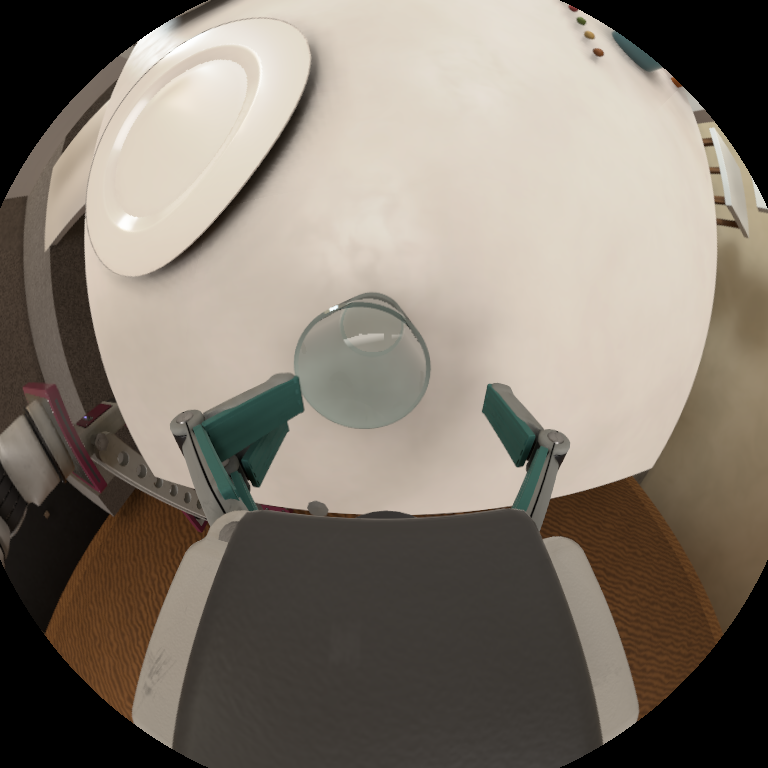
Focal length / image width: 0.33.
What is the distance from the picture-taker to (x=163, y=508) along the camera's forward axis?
0.865 metres

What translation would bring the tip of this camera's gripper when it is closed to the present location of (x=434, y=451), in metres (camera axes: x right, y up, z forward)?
(0.050, -0.058, 0.111)

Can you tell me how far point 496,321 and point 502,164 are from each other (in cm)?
13.1

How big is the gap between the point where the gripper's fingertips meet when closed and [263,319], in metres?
0.128

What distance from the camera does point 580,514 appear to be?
88.3 centimetres

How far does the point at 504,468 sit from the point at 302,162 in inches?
13.78

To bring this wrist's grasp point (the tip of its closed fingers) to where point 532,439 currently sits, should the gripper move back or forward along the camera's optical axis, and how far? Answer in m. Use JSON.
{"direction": "back", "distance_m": 0.043}

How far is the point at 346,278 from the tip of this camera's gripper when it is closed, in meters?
0.099

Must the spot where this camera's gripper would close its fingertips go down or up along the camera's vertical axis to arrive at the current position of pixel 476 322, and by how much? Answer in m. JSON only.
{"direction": "up", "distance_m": 0.057}

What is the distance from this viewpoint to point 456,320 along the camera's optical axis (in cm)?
18.6

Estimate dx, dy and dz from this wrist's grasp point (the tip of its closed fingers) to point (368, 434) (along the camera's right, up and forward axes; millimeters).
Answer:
(-14, -38, 102)

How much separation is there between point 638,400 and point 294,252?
0.426 m

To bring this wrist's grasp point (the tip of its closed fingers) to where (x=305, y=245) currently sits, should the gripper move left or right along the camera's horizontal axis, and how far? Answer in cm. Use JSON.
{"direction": "left", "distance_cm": 5.7}

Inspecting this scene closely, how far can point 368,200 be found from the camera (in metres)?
0.147

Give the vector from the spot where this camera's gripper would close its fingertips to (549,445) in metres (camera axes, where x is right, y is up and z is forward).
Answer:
(0.064, -0.015, -0.050)

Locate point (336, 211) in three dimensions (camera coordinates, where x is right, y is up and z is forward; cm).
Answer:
(-3.4, 12.3, 15.1)

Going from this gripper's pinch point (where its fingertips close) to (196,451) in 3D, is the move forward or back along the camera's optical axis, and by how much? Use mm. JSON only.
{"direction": "back", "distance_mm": 72}

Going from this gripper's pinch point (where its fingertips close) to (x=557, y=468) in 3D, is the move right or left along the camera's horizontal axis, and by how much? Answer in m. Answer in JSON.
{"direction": "right", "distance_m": 0.067}

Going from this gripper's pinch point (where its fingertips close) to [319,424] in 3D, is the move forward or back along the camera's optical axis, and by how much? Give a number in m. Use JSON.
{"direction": "forward", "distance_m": 0.098}

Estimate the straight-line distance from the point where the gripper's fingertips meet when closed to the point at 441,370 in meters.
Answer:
0.089
